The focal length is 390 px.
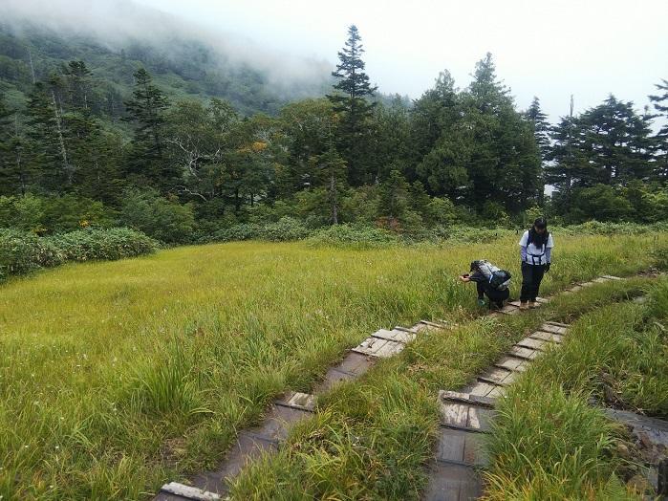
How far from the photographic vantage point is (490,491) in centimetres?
243

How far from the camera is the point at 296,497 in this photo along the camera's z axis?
248 cm

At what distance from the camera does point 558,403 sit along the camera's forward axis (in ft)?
9.79

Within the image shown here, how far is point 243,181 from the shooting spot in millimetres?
36540

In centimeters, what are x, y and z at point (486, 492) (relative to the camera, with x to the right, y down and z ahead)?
(98, 155, 251)

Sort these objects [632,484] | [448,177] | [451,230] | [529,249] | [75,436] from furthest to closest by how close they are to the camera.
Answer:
1. [448,177]
2. [451,230]
3. [529,249]
4. [75,436]
5. [632,484]

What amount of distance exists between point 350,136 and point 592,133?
2435 cm

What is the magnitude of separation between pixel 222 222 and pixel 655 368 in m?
32.7

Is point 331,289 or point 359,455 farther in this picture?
point 331,289

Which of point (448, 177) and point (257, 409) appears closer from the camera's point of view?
point (257, 409)

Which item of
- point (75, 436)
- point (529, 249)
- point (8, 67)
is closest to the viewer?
point (75, 436)

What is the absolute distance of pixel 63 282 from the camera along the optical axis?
35.1 ft

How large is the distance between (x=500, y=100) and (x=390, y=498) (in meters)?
42.0

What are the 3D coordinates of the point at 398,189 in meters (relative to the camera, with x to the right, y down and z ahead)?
(3.56, -3.33, 21.53)

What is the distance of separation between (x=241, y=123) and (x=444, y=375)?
3783 centimetres

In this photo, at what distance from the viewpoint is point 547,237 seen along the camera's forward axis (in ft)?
20.6

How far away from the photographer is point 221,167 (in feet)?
118

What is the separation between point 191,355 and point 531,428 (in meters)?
3.36

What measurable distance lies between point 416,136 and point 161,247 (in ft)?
84.9

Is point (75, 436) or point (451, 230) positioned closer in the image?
point (75, 436)

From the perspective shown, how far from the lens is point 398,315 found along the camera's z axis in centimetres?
598

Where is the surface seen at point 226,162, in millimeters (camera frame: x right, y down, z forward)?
(-10099, -8267, 36760)

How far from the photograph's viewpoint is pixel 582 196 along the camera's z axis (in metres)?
34.1
